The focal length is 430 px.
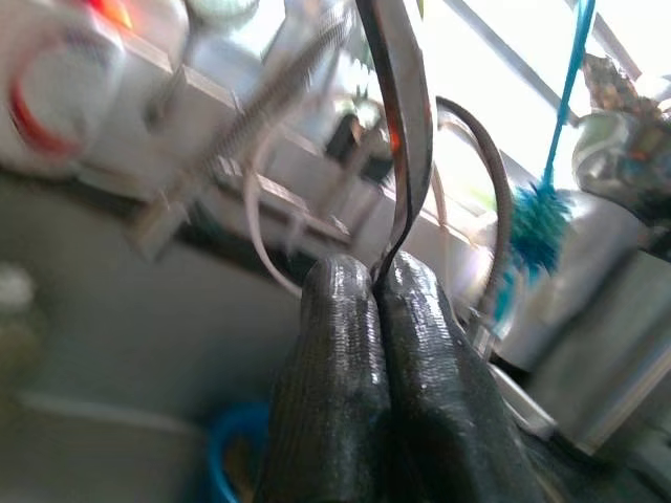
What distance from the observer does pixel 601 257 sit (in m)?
0.469

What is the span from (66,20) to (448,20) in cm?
45.4

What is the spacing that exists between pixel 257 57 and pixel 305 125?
0.311 feet

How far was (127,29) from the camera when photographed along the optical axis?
0.373m

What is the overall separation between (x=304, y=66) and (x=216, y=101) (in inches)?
6.93

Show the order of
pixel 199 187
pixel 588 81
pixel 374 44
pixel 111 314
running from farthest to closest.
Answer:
pixel 588 81 → pixel 111 314 → pixel 199 187 → pixel 374 44

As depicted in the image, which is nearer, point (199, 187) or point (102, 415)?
point (199, 187)

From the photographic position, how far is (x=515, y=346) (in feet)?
1.662

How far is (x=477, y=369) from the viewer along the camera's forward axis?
6.2cm

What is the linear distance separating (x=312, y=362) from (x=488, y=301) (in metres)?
0.334

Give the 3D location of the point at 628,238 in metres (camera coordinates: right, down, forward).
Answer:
(0.330, -0.013, 0.465)

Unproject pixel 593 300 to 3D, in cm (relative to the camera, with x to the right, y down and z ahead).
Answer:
(29.6, 5.8, 47.5)

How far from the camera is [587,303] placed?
48.0 cm

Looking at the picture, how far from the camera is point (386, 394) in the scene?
0.198ft

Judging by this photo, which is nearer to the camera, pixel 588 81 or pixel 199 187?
pixel 199 187

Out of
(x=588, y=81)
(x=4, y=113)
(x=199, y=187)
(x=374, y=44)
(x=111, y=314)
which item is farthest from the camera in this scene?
(x=588, y=81)

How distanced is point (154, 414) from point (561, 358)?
0.463m

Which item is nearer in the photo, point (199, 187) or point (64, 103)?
point (199, 187)

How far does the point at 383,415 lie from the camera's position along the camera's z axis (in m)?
0.058

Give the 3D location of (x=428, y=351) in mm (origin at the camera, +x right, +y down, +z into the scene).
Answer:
(14, 16, 63)

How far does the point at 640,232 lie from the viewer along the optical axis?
46.4cm

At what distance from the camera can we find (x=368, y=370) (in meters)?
0.061

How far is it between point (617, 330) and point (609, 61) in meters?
0.302
